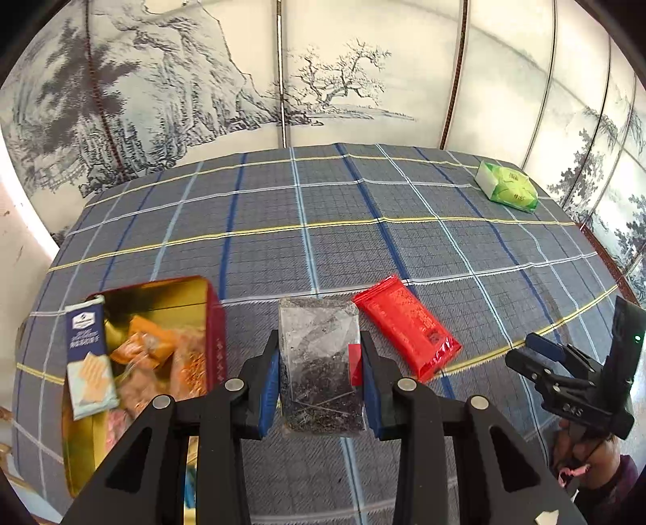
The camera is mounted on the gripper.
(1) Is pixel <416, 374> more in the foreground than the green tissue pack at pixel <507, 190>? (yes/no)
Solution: Yes
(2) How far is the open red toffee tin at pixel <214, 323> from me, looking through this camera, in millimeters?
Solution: 198 millimeters
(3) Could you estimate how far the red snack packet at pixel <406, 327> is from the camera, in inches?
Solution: 8.8 inches
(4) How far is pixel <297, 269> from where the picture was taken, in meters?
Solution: 0.284 meters
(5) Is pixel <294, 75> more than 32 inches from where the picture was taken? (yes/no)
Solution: No
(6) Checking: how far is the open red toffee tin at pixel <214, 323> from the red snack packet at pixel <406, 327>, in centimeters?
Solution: 17.5 centimeters
